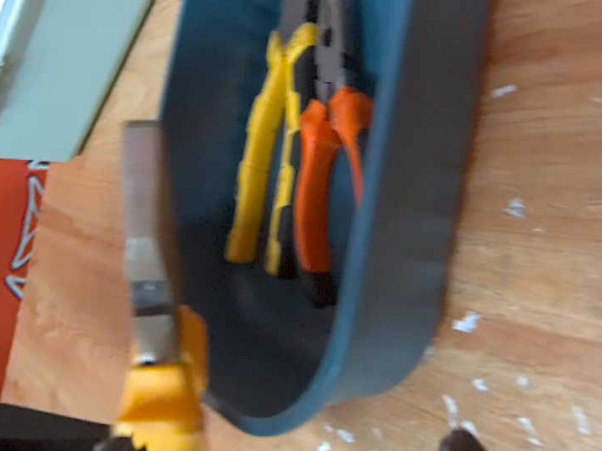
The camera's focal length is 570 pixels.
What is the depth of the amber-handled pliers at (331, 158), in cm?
26.6
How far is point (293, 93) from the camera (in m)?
0.300
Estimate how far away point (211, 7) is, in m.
0.330
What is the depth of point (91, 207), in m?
0.540
